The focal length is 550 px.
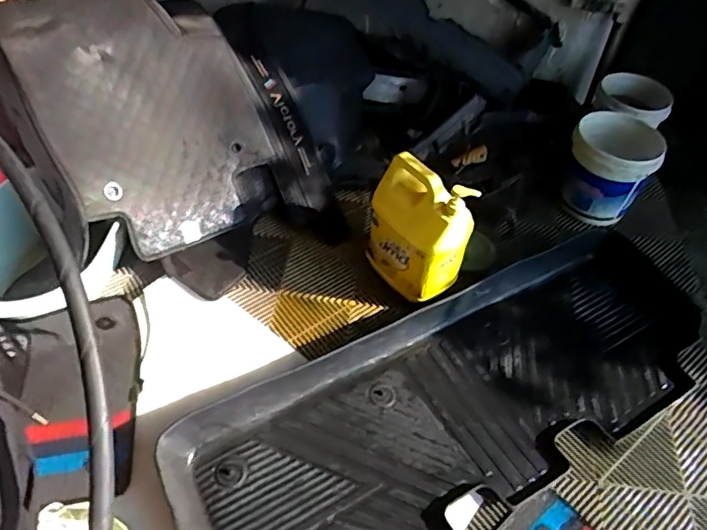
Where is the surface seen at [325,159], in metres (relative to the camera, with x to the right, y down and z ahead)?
(-0.083, -0.316, 1.654)

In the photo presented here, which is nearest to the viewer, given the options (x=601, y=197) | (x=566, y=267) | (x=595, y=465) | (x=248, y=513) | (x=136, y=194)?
(x=248, y=513)

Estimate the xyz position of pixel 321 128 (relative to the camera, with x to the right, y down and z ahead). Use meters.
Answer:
(-0.094, -0.408, 1.659)

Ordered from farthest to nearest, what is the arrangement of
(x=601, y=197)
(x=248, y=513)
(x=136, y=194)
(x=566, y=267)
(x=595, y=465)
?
(x=601, y=197)
(x=566, y=267)
(x=136, y=194)
(x=595, y=465)
(x=248, y=513)

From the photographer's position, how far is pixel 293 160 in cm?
163.5

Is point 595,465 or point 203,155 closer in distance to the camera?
point 595,465

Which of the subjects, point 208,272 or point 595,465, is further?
point 208,272

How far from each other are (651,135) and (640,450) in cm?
105.8

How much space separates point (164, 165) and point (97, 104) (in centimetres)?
21.7

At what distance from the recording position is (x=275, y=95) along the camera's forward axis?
1.594m

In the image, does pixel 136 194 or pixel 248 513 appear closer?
pixel 248 513

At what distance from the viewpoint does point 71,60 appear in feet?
4.701

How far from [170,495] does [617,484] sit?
977mm

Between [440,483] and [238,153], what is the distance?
102.6 cm

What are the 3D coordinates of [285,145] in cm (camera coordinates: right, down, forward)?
(-19.7, -35.1, 163.1)

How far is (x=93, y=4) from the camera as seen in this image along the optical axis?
57.37 inches

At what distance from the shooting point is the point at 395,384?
1343mm

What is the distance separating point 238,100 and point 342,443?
3.199ft

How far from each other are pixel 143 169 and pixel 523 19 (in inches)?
61.84

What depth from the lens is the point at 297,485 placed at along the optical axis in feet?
3.802

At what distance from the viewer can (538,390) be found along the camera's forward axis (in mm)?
1396

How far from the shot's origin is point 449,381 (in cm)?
136.5

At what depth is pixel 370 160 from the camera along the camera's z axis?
69.30 inches
